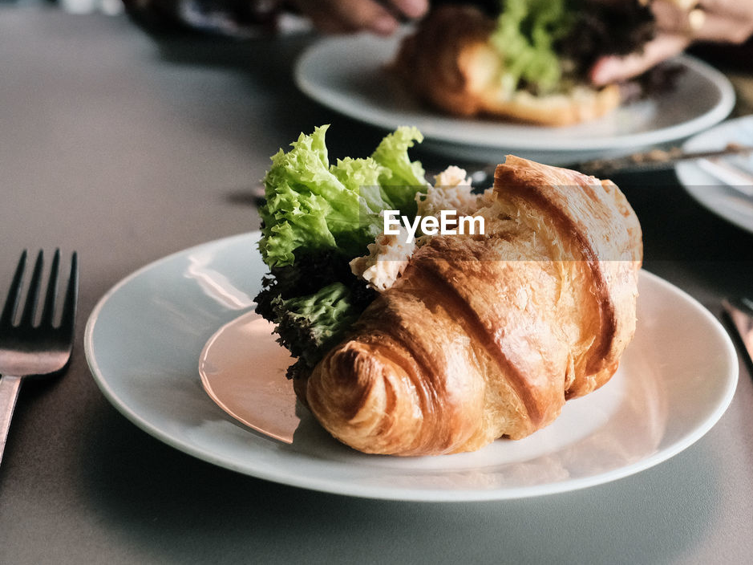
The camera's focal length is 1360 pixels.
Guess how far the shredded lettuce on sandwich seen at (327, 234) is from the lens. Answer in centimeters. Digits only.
46.1
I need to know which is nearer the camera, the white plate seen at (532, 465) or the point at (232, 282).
white plate seen at (532, 465)
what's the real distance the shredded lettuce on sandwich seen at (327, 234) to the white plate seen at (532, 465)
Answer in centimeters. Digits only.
10.5
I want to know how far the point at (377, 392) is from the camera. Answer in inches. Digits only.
16.0
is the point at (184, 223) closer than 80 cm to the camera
yes
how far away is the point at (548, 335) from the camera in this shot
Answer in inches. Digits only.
17.3
